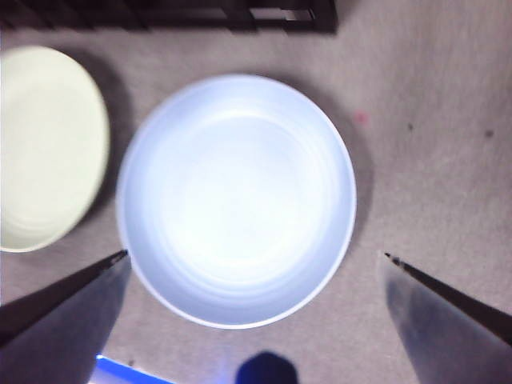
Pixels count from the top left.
Based on the image, is the blue plate at pixel [236, 201] less than 400 mm across? (Y/N)
=> Y
Judging by the photo, is the green plate at pixel [43, 148] more to the left or more to the right than the blue plate at pixel [236, 201]?
=> left
Across the image, toward the green plate at pixel [43, 148], which way does the rack at pixel [199, 15] need to go? Left or right?
=> left
